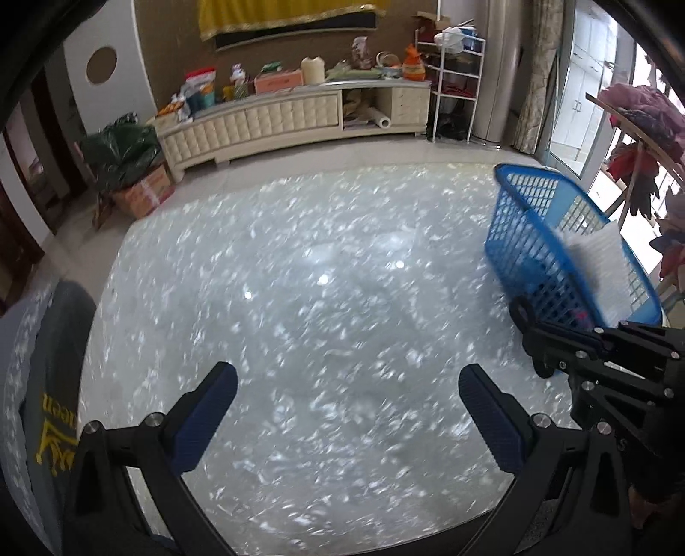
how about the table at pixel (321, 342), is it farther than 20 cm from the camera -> yes
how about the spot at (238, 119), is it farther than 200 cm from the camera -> no
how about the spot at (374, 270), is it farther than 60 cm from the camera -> no
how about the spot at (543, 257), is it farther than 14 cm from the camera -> yes
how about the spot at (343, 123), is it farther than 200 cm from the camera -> no
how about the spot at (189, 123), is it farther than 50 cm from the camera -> yes
